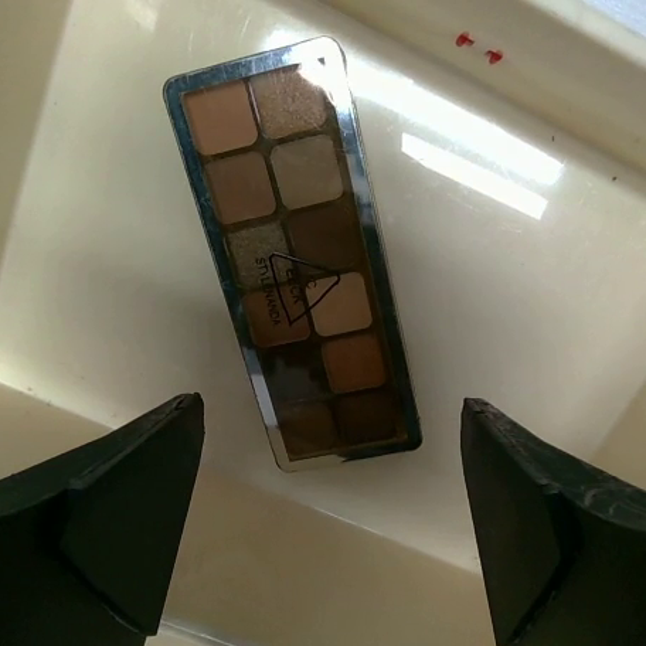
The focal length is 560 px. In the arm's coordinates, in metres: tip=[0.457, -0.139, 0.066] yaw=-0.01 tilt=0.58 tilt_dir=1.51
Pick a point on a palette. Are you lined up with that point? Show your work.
Palette: at (264, 123)
Going straight down, the gripper lands at: (330, 364)
Error right in the image ≈ -0.019 m
Error up in the image ≈ 0.074 m
Image right, in the arm's axes = (cos(yaw), sin(yaw)) = (cos(-0.01), sin(-0.01)) = (1.000, -0.010)
Image up, in the arm's axes = (-sin(yaw), cos(yaw)) = (0.010, 1.000)
Move = error right × image right + error up × image up = -0.019 × (1.000, -0.010) + 0.074 × (0.010, 1.000) = (-0.018, 0.074) m
Target = tip + move = (0.457, -0.139) + (-0.018, 0.074) = (0.439, -0.065) m
Length of the move = √((-0.018)² + 0.074²) = 0.076 m
Lined up (within 0.02 m)? 0.076 ≥ 0.02, so no
